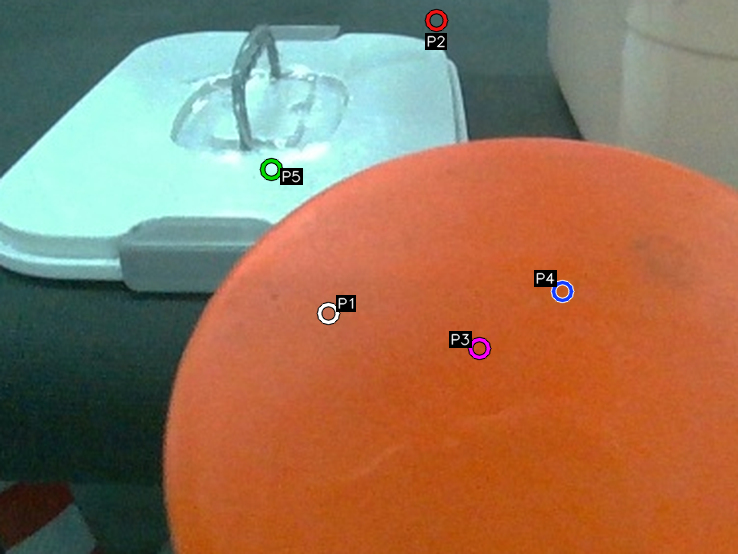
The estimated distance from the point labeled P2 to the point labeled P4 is 71.8cm.
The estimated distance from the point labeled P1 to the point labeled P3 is 1.4cm.
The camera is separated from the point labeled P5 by 42.2cm.
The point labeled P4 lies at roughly 7.1cm from the camera.
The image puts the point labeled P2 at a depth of 74.5cm.
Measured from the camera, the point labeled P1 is 7.3cm away.
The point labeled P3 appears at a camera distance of 6.9cm.
